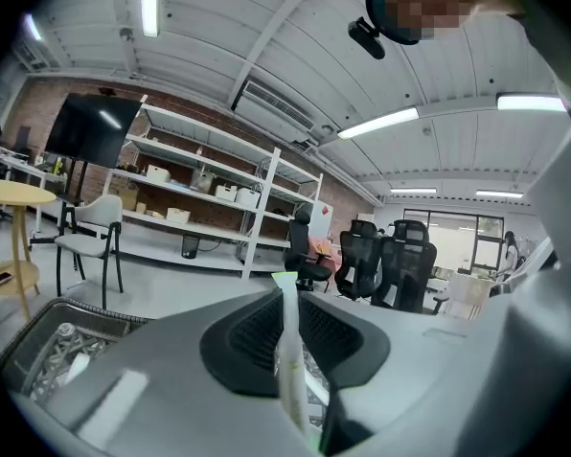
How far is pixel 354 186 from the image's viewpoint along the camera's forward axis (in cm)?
392.8

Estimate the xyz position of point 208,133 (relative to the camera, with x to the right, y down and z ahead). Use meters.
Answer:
(-1.065, -1.282, 1.609)

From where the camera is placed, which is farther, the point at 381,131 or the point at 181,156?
the point at 381,131

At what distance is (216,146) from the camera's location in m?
2.008

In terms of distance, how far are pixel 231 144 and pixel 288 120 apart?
3.551 feet

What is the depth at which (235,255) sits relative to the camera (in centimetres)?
245.2

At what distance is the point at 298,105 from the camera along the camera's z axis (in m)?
1.978

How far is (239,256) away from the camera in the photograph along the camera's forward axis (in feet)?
8.047

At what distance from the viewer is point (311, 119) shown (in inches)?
88.46

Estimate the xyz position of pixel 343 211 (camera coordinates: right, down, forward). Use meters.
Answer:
(1.758, -0.513, 4.178)

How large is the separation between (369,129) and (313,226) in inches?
73.00

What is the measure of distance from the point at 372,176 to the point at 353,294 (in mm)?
3659

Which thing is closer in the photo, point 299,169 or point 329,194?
point 299,169

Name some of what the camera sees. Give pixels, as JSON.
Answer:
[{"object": "straw", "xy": [287, 347]}]

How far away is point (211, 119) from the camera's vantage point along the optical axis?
1.941 m

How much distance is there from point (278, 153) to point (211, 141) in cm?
107.2

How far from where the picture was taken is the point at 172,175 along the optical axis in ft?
5.923
